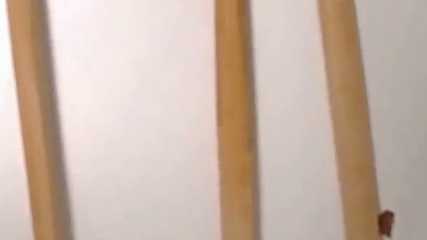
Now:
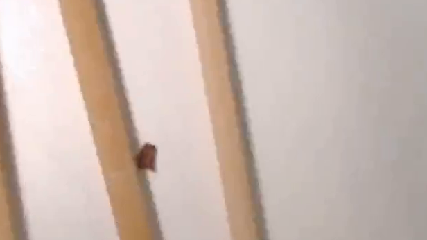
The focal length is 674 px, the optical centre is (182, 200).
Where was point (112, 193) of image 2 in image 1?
out of view
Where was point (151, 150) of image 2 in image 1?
[389, 216]
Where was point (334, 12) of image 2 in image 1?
out of view
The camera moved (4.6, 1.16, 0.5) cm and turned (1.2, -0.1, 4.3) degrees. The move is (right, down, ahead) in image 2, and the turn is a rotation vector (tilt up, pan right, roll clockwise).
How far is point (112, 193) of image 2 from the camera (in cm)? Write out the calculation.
In image 1: out of view, so can't triangulate
Depth ≈ 12.3 cm
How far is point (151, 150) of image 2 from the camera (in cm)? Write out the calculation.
In image 1: (389, 216)
Lens distortion: small
With the camera's turn undone = (389, 216) rotated by (-1.2, 0.1, -4.3) degrees = (392, 215)
Shift in x = 392 - 151 = 241 px
Pixels from centre = 392 - 182 = 210 px
Depth = (focal length · move right - pixels from centre · move ahead) / shift = (674 · 4.6 - 210 · 0.5) / 241 = (3100.4 - 105) / 241 = 2995.4 / 241 = 12.4 cm
